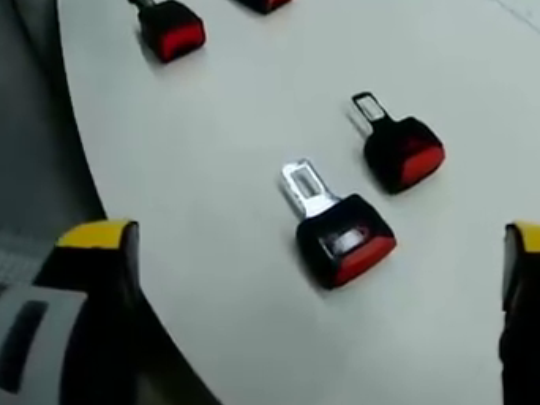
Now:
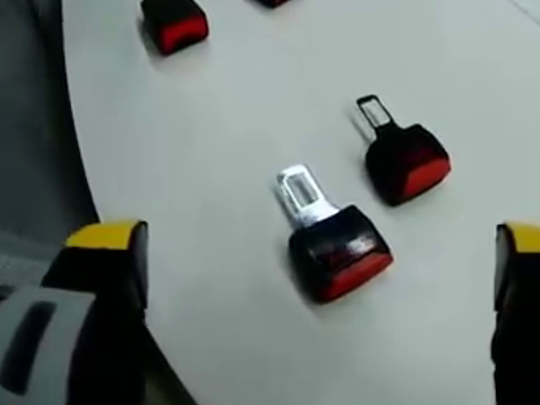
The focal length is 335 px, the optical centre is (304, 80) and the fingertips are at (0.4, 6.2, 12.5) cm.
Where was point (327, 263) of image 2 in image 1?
[333, 250]
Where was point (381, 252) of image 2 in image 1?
[385, 237]
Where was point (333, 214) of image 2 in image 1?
[338, 203]
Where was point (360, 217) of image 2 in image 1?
[364, 205]
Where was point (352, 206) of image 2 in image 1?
[355, 195]
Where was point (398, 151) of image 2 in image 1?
[394, 142]
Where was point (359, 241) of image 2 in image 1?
[364, 227]
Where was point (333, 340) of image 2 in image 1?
[342, 326]
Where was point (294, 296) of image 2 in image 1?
[303, 283]
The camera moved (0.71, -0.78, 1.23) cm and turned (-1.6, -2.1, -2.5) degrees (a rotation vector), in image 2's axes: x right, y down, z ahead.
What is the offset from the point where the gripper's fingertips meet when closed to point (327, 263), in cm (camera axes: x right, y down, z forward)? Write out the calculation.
Match in image 1: (333, 250)
Lens distortion: too large to triangulate
Depth ≈ 16.5 cm
Right of the camera ≈ 1.3 cm
Down from the camera ≈ 10.1 cm
Offset = (right, down, depth) - fingertips = (1.3, 10.1, 16.5) - (0.4, 6.2, 12.5) = (0.9, 3.9, 4.0) cm
Between the fingers? no
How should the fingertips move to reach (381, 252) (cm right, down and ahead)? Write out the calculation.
Match in image 1: (385, 237)
Lens distortion: too large to triangulate
Depth ≈ 17.2 cm
Right of the camera ≈ 4.5 cm
Down from the camera ≈ 10.0 cm
Offset = (right, down, depth) - fingertips = (4.5, 10.0, 17.2) - (0.4, 6.2, 12.5) = (4.1, 3.8, 4.7) cm
Between the fingers? no
